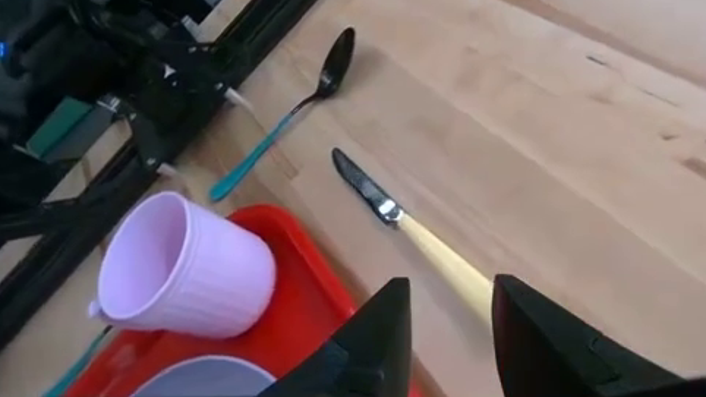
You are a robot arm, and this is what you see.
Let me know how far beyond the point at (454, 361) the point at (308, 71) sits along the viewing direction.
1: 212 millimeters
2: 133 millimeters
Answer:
1
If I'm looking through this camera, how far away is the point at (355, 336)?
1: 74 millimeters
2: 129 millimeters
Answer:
1
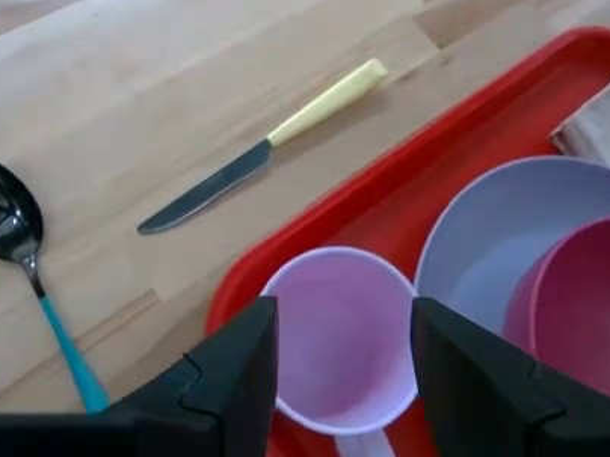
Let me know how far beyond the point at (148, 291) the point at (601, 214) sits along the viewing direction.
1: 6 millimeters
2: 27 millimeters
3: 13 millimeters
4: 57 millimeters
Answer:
4
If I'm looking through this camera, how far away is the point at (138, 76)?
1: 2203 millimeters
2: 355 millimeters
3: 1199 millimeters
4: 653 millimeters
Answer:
2
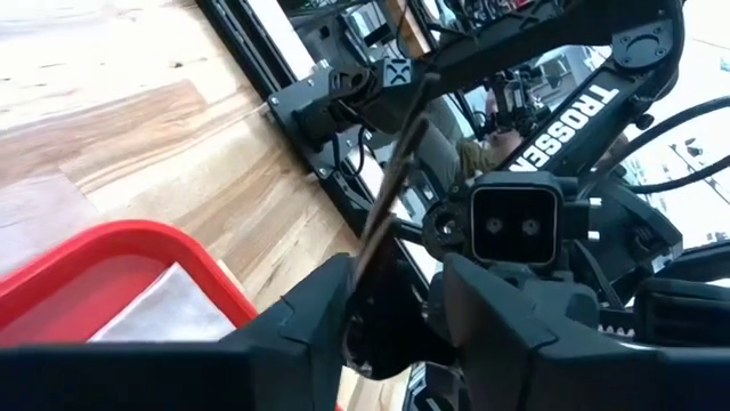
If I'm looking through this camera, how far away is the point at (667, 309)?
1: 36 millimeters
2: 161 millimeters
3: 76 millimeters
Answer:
2
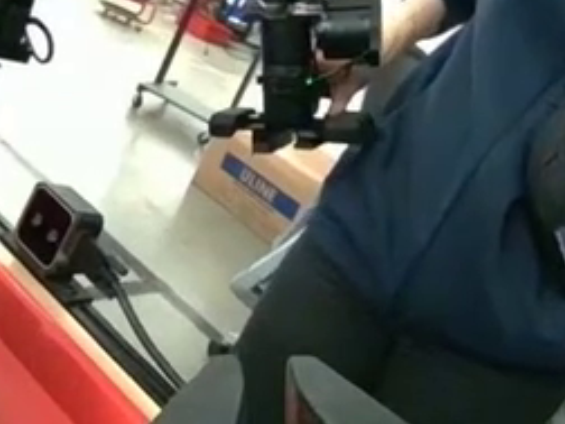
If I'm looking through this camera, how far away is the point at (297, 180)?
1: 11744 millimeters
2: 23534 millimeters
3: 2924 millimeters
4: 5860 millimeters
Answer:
3
